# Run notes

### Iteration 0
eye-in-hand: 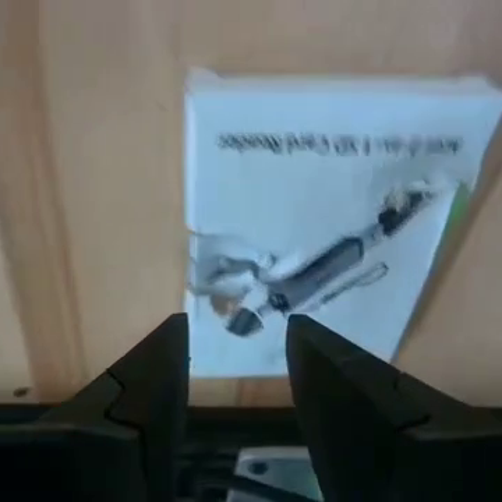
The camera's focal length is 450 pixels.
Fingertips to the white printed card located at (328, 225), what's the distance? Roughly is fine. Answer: 5 cm

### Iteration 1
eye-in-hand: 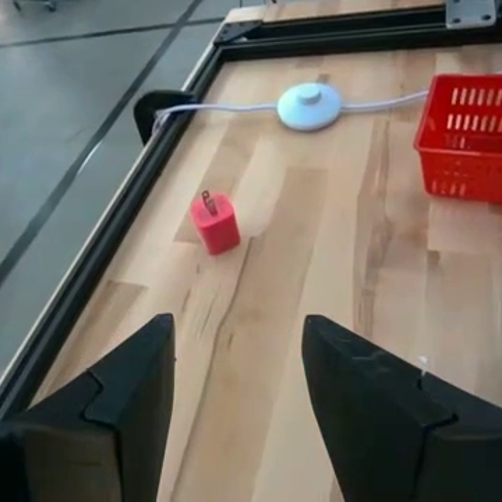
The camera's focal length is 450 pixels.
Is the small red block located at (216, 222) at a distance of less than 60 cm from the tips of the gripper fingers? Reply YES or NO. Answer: YES

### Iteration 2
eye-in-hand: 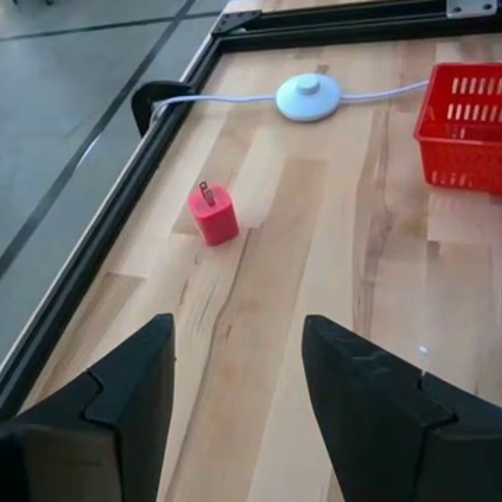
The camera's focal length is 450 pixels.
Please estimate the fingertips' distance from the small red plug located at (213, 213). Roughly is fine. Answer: 28 cm

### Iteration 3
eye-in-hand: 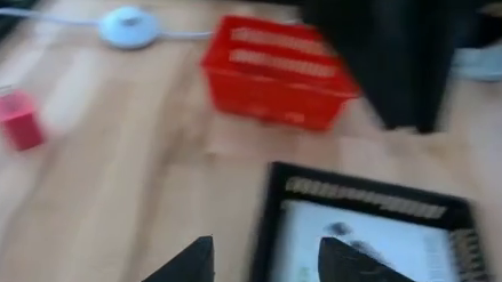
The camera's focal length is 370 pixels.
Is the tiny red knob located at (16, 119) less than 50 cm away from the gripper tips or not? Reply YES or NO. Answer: YES

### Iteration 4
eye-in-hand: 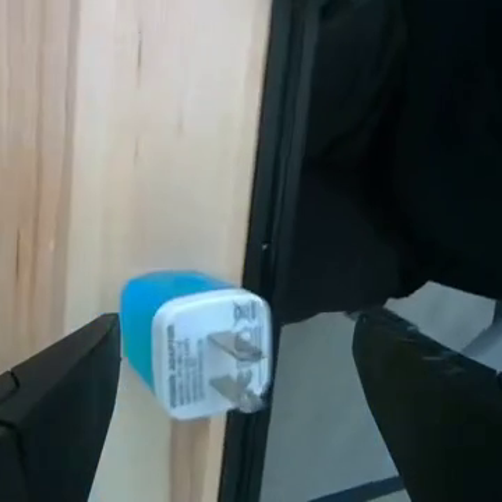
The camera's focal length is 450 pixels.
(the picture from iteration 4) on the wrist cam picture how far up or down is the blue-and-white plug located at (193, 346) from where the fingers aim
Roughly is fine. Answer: Down 1 cm
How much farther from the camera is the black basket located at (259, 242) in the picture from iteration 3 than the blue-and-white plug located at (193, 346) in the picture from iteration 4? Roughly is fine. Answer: 12 cm
